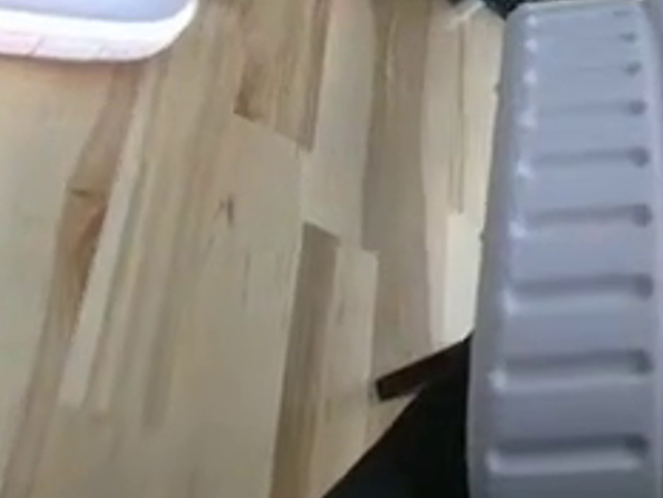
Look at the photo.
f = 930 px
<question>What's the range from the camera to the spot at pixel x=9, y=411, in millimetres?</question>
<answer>Maybe 332 millimetres.</answer>
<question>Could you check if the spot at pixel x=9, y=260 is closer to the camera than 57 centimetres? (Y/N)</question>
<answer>Y</answer>
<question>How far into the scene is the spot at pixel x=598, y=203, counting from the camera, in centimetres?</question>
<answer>Around 6.9 centimetres.</answer>
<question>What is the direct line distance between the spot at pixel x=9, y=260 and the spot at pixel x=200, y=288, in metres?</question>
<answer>It comes to 0.074 metres.</answer>
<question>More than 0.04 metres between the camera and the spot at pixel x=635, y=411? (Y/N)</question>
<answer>Y</answer>
